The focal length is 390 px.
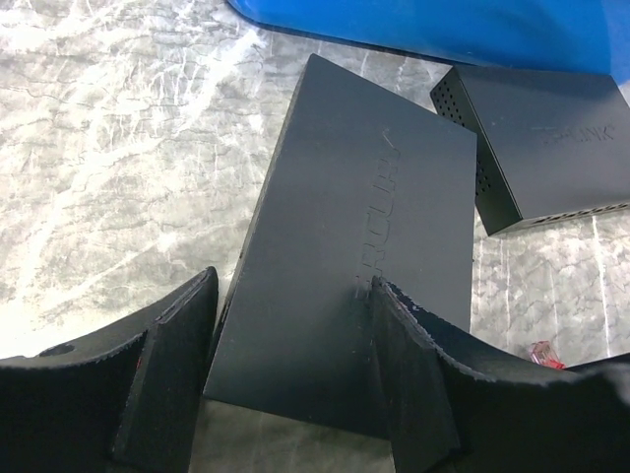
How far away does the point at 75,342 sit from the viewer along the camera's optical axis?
0.275 ft

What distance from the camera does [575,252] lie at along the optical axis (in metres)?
0.24

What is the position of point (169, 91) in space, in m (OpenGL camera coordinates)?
(-0.068, 0.070, -0.180)

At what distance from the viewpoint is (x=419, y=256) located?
166mm

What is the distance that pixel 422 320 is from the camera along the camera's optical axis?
0.10m

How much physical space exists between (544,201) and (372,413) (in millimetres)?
153

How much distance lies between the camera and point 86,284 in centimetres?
14.0

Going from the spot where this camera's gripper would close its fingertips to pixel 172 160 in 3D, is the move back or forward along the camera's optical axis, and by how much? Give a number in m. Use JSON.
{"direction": "forward", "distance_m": 0.019}

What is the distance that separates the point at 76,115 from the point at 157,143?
0.110 feet

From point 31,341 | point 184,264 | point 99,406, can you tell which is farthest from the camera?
point 184,264

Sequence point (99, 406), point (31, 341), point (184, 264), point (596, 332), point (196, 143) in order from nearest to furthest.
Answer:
point (99, 406) < point (31, 341) < point (184, 264) < point (196, 143) < point (596, 332)

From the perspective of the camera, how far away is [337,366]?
135 millimetres

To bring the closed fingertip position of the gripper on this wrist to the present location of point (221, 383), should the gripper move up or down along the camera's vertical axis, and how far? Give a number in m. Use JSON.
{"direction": "down", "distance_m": 0.027}

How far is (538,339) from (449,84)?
0.15 m

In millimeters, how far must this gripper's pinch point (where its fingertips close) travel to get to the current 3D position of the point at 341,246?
22

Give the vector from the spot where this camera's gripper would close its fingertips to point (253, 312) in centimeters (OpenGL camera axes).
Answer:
(-1.4, -0.7, 1.8)

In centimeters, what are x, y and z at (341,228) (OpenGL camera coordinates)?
(1.1, 0.4, -15.5)

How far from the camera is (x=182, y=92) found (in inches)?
7.18

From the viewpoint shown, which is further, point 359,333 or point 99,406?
point 359,333

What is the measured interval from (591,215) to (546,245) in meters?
0.05

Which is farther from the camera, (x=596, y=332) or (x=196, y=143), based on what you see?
(x=596, y=332)

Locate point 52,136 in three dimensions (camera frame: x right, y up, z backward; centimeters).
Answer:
(-10.5, 4.1, -15.4)

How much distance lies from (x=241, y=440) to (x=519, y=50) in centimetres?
27.8

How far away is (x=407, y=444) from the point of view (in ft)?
0.31

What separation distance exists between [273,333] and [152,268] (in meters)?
0.06

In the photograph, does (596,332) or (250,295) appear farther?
(596,332)

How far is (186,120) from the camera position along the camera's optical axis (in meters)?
0.18
